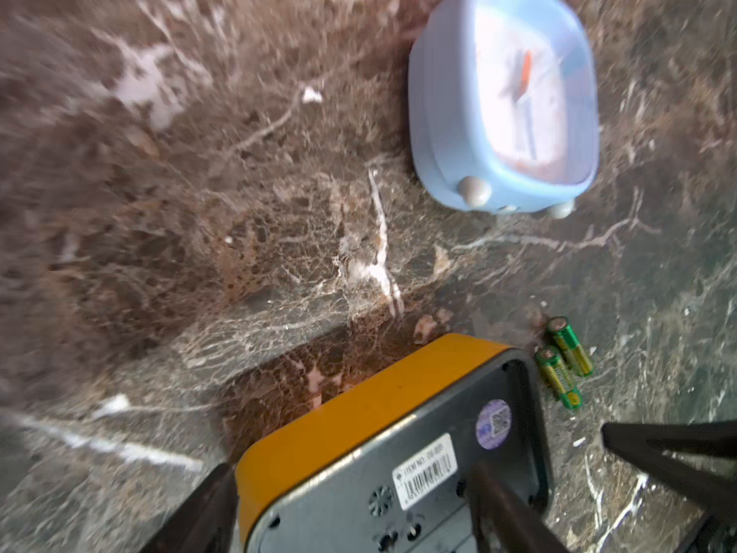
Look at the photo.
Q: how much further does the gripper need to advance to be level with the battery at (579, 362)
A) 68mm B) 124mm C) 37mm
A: B)
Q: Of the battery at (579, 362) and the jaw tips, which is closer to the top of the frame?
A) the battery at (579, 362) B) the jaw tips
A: A)
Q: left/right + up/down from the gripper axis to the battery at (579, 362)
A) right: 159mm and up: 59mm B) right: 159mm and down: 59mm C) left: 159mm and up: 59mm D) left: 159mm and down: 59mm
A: B)
